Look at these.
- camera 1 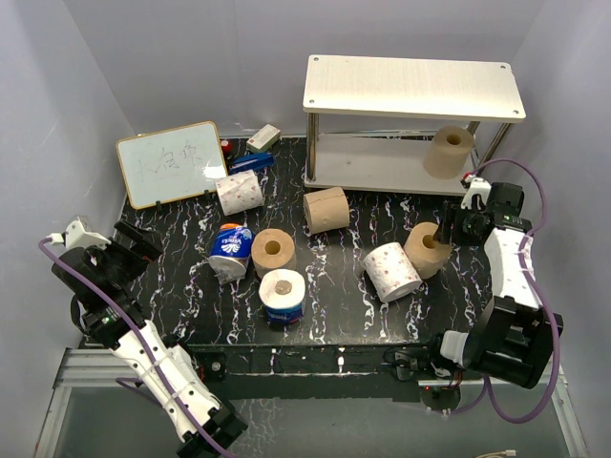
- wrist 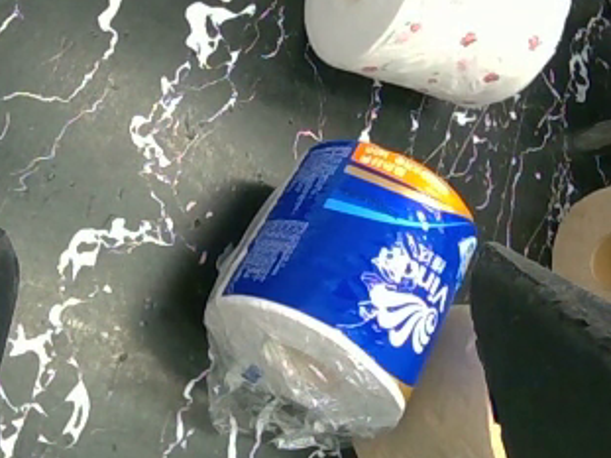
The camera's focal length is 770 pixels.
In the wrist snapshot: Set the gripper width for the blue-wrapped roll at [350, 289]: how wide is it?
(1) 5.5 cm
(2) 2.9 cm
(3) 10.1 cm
(3)

